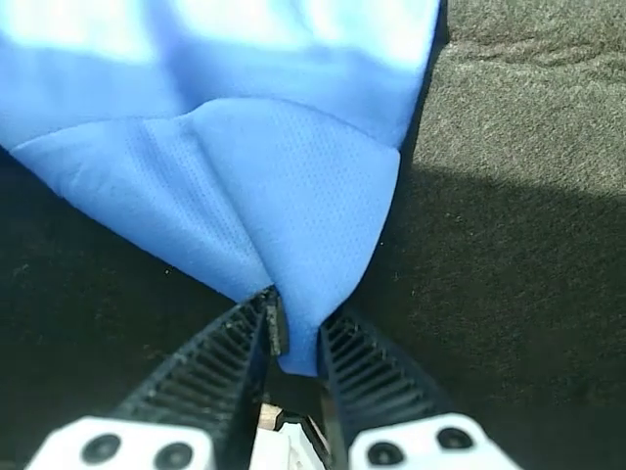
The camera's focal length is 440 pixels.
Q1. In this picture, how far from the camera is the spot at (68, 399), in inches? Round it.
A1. 10 in.

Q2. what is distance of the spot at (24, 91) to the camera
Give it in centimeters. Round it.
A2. 19 cm.

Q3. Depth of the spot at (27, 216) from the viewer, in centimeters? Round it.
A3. 23 cm.

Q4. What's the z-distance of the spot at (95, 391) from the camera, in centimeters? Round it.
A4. 25 cm.

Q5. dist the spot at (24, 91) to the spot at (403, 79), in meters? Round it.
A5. 0.16 m.

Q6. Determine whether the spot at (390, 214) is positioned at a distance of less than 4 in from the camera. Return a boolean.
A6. False

